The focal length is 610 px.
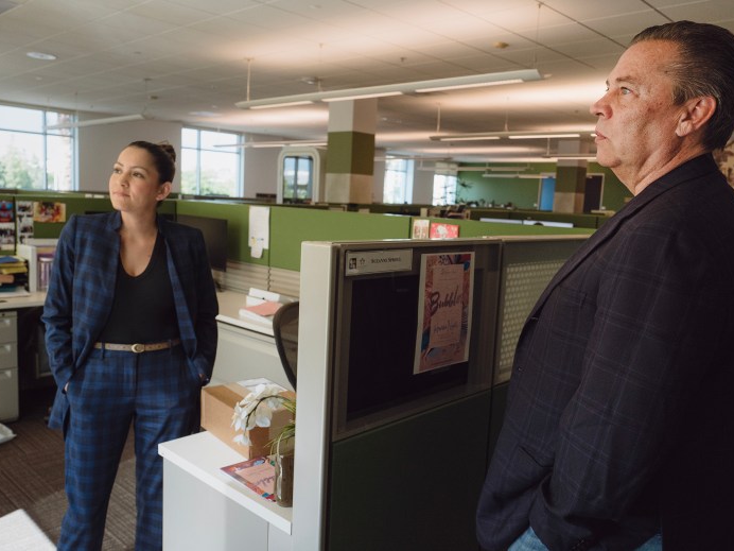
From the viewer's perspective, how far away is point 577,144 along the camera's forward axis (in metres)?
14.0

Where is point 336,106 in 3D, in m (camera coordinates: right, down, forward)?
(-0.49, -2.76, 9.97)

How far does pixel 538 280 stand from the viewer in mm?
1631

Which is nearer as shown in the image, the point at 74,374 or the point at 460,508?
the point at 460,508

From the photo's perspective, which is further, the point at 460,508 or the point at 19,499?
the point at 19,499

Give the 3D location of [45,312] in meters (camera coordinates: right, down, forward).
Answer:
(-0.99, 0.11, 1.88)

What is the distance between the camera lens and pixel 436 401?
1348 mm

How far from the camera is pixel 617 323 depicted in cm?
81

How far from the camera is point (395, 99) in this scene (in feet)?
31.7

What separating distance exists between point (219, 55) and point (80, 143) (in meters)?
7.65

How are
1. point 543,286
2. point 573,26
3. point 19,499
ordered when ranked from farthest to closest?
point 573,26, point 19,499, point 543,286

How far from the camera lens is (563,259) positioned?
1.76 m

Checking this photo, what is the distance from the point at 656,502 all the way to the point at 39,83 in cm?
1134

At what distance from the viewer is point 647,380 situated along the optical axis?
79 centimetres

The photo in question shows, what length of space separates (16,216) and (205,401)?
2.97 metres

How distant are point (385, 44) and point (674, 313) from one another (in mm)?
5854

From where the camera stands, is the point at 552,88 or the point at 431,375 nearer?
the point at 431,375

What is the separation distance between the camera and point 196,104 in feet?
37.9

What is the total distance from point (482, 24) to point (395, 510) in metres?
4.89

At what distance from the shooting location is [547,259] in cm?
167

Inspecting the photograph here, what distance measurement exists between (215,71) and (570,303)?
8.06 metres

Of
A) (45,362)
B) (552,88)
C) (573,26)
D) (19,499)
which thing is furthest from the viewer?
(552,88)

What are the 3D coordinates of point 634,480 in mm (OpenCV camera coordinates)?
(357, 272, 805)
